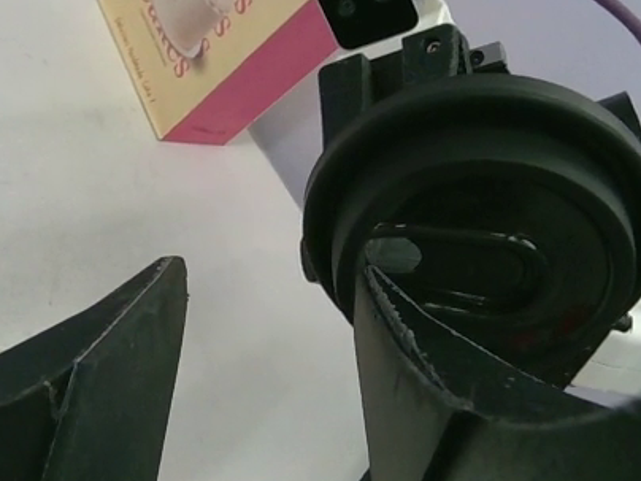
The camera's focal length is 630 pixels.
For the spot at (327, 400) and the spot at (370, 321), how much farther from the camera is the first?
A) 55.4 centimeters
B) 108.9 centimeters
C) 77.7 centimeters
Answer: A
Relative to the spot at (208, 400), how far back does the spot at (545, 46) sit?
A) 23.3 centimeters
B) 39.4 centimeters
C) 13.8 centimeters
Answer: C
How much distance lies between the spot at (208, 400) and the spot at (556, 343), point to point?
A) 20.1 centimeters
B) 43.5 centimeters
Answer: B
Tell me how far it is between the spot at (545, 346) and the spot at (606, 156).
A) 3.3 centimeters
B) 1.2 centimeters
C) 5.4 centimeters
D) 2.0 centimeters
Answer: C
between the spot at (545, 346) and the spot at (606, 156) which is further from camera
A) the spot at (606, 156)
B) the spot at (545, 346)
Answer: B
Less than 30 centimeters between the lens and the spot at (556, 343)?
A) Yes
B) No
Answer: A
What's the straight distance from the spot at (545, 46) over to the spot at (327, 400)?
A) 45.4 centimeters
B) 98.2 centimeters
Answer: A
